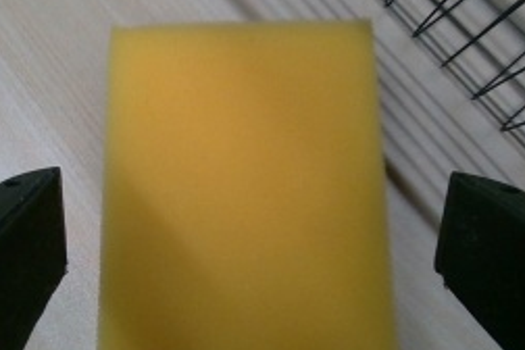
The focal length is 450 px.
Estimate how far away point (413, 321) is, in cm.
13.0
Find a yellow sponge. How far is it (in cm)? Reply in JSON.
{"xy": [246, 307], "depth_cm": 10.5}
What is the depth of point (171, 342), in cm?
10.4
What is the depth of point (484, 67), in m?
0.140
